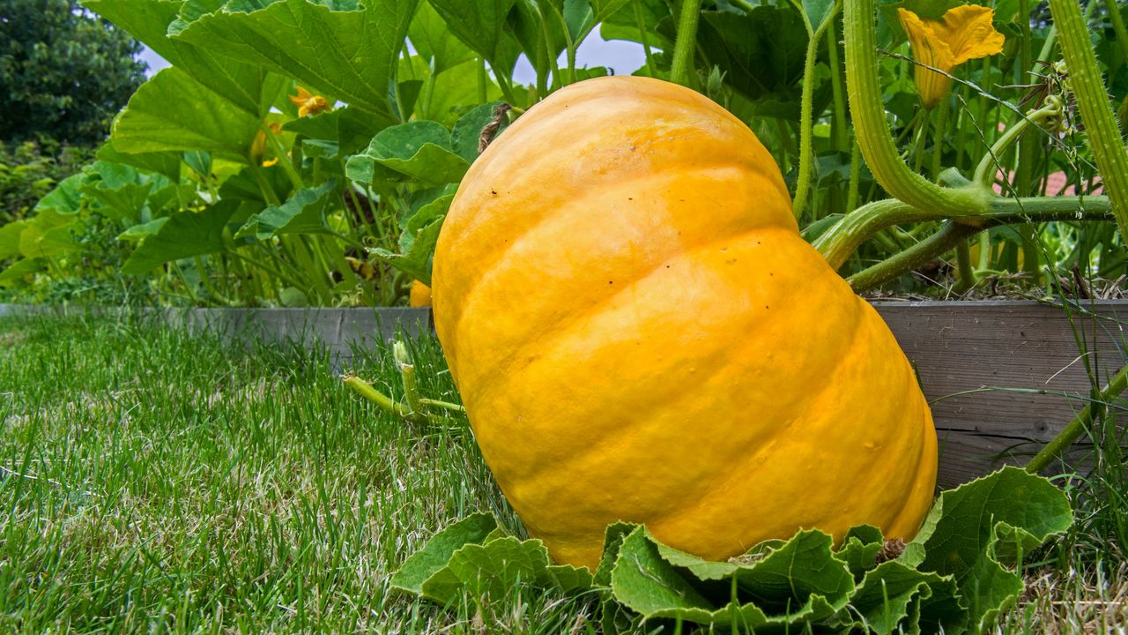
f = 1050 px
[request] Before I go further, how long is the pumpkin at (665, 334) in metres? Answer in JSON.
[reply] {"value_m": 0.378}
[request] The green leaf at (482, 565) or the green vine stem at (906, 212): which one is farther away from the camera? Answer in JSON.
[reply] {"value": "green vine stem"}
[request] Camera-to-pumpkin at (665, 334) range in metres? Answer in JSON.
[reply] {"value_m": 0.667}
